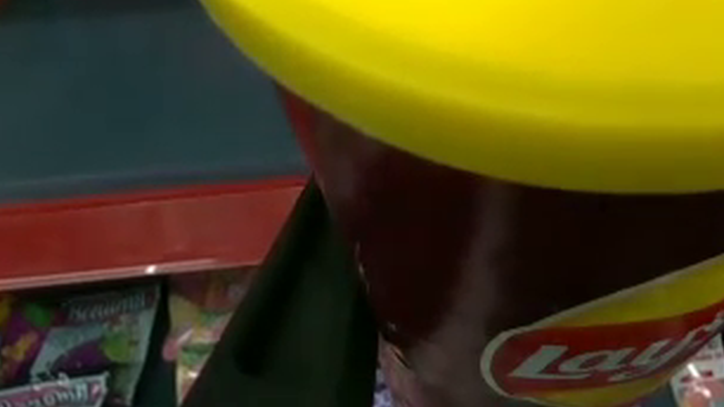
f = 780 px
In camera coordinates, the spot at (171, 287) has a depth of 0.833 meters.
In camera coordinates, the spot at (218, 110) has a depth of 0.391 meters.
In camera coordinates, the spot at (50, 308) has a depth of 0.840 meters.
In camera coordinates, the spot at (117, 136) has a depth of 0.387 meters.
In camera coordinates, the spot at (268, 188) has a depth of 0.350 meters.
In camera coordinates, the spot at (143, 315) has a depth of 0.809 meters.
